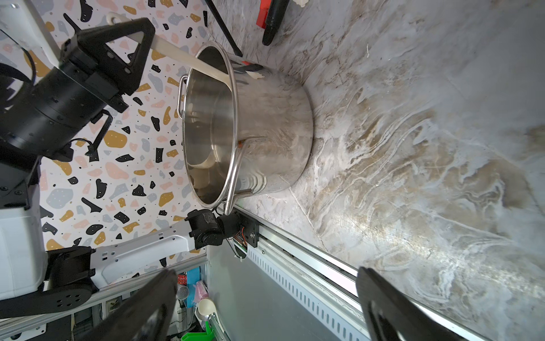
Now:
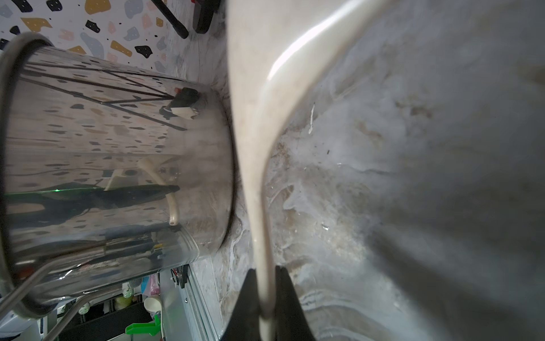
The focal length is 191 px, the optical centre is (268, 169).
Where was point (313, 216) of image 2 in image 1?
[379, 92]
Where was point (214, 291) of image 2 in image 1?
[299, 212]
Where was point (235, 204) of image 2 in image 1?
[315, 130]
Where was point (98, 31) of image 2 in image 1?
[159, 71]
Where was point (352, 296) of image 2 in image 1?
[409, 110]
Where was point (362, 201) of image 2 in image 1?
[404, 67]
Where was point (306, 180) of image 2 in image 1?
[370, 79]
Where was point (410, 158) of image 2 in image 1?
[420, 38]
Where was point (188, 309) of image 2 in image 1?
[265, 260]
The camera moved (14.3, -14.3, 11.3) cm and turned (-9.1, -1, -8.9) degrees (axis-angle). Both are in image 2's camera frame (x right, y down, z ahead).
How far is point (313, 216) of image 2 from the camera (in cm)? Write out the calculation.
Same point in image 1: (379, 92)
Lens distortion: small, but non-square pixels can throw off triangulation
Estimated depth ≈ 12.9 cm
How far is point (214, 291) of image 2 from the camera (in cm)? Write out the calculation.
Same point in image 1: (299, 212)
Lens distortion: small, but non-square pixels can throw off triangulation
Estimated depth ≈ 28.6 cm
